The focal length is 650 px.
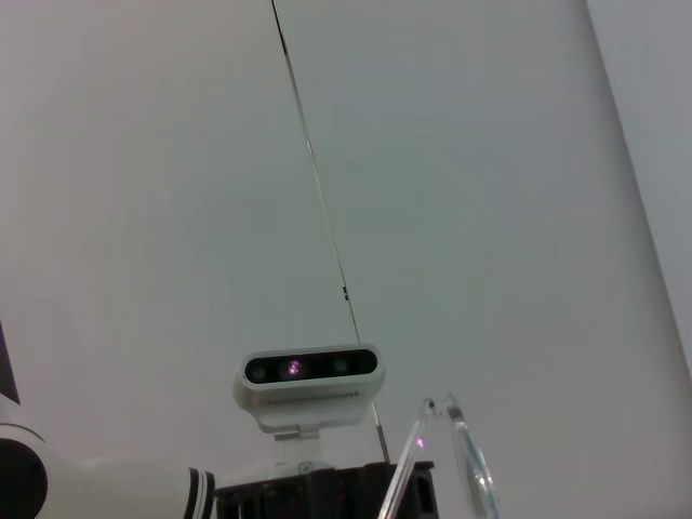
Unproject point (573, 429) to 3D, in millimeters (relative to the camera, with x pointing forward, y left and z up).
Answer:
(778, -259, -199)

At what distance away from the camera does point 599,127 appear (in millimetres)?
767

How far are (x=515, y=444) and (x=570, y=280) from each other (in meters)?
0.204

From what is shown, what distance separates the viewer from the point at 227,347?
756 mm

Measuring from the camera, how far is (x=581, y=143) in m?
0.767

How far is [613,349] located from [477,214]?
22.6cm

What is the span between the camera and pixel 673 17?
1.976ft

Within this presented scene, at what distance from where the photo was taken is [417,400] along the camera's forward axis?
772 mm

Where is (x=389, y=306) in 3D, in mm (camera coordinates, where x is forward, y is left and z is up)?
(768, -43, -53)

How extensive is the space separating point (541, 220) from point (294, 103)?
12.49 inches

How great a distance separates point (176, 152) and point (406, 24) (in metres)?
0.300

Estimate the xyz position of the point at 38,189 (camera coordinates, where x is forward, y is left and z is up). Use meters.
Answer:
(0.744, 0.355, 0.080)

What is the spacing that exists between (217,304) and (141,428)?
0.533ft

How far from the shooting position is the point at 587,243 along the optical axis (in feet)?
2.530

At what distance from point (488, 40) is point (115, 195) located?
0.461 m

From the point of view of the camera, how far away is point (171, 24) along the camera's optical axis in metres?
0.740

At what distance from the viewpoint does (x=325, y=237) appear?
76.1 cm

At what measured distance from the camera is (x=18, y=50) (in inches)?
29.02
